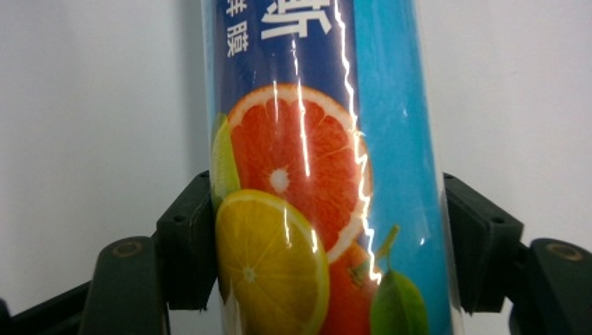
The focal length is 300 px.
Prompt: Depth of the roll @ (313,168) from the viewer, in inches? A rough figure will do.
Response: Around 2 inches.

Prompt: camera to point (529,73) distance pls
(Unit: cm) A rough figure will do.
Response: Around 17 centimetres.

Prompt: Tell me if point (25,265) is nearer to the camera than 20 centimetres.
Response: Yes.

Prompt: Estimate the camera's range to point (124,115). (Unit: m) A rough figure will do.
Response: Around 0.12 metres.

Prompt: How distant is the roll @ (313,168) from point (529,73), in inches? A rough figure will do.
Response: Around 7 inches.

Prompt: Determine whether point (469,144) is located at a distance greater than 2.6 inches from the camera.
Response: Yes.

